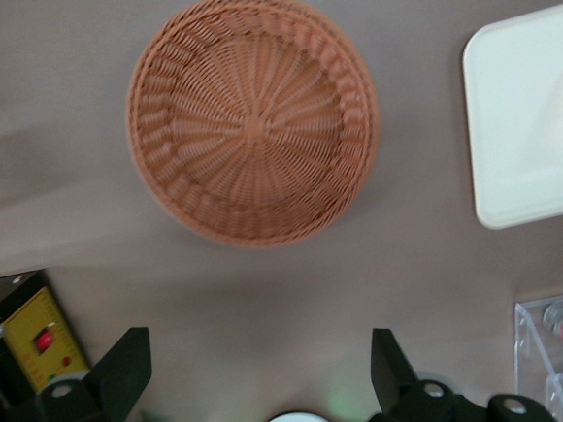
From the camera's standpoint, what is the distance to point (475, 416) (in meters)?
0.098

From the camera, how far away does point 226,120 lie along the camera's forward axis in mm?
477

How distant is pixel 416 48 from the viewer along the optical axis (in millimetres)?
453

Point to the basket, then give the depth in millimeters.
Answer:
(254,132), 480 millimeters

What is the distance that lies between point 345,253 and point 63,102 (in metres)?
0.426

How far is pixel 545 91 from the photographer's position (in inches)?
18.34

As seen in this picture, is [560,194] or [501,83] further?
[560,194]

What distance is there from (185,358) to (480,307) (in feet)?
1.587

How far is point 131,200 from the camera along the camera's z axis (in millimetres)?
528

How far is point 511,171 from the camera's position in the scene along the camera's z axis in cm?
50.2

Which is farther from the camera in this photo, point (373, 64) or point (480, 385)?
point (480, 385)

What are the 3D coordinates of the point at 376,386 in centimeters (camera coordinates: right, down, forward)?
(3.5, 6.5, 13.7)

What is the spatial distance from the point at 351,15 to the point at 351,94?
9.7cm

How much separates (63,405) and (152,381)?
616 millimetres

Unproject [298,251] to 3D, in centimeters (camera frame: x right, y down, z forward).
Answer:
(2.5, 6.0, 55.1)

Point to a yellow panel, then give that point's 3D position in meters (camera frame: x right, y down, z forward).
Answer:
[39,340], at (-0.337, 0.180, 0.529)

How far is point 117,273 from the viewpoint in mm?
569

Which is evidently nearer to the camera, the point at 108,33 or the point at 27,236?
the point at 108,33

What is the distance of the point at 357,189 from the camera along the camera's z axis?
0.454 m
